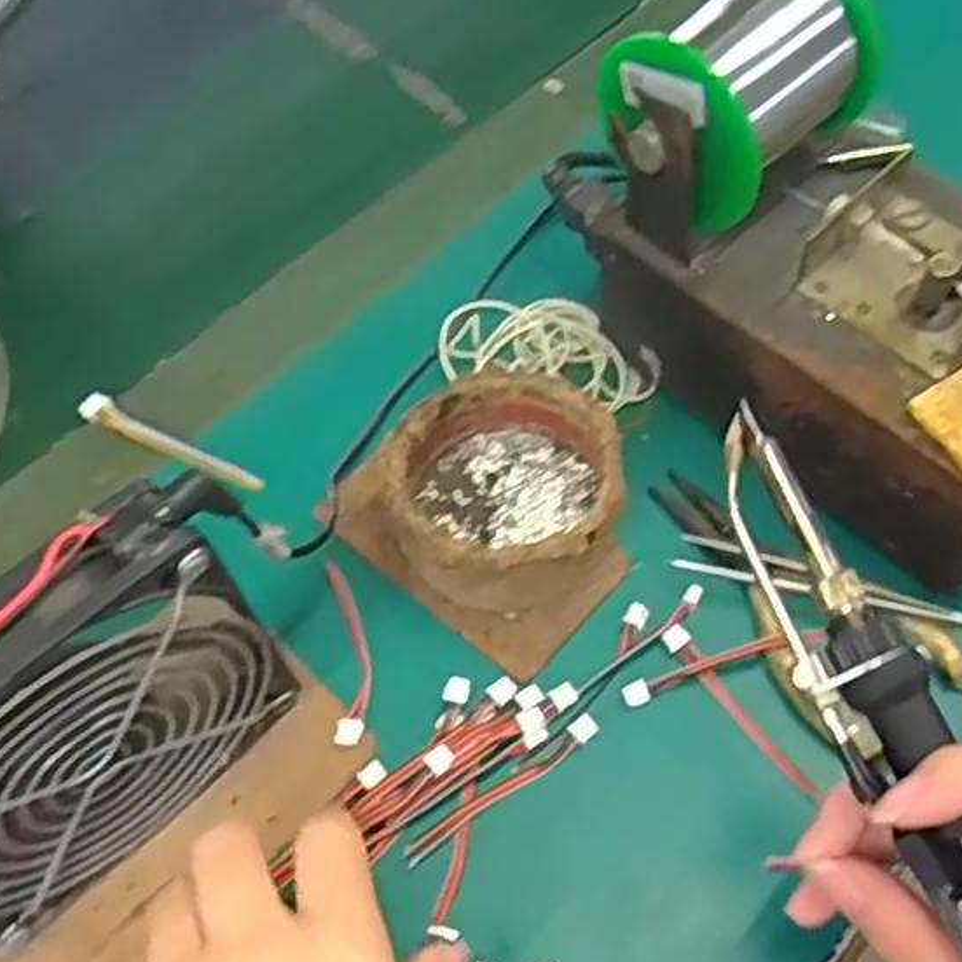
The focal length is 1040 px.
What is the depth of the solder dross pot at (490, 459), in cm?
38.7
